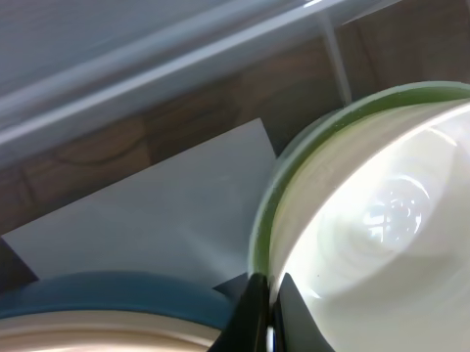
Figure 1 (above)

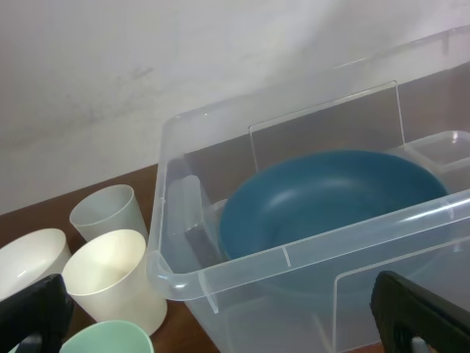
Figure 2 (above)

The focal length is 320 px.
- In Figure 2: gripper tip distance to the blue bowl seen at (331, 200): 28.6 centimeters
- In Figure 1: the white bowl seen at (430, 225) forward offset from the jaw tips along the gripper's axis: 4.7 centimeters
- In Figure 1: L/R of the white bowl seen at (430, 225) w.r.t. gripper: right
